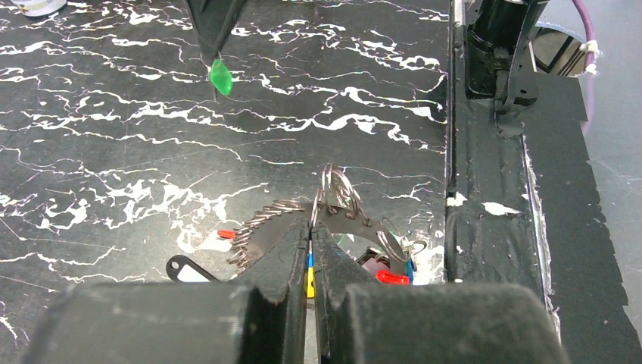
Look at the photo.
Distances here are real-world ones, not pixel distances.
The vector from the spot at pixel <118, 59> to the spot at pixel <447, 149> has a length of 403mm.
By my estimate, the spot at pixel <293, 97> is 355mm from the camera.
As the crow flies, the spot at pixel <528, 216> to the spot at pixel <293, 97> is 250mm.
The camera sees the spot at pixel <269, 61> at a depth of 388mm.
